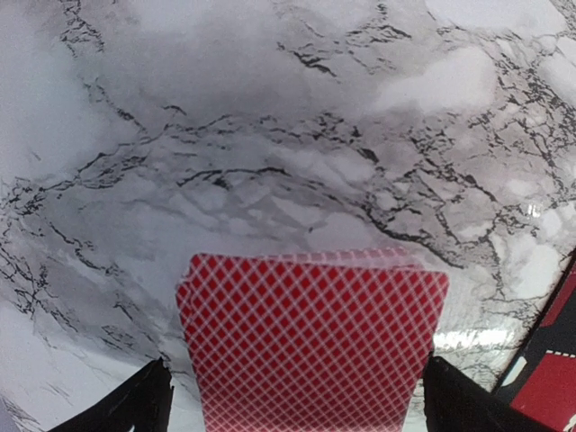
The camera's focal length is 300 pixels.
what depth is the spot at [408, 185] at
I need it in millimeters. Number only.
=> 79
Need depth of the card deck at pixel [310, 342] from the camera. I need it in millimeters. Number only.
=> 73
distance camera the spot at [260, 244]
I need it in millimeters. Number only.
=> 84
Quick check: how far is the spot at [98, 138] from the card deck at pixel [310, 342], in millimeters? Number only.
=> 86
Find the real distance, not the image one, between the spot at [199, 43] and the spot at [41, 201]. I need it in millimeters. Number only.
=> 78
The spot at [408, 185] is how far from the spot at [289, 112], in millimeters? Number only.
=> 37
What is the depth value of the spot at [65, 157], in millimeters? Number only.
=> 80
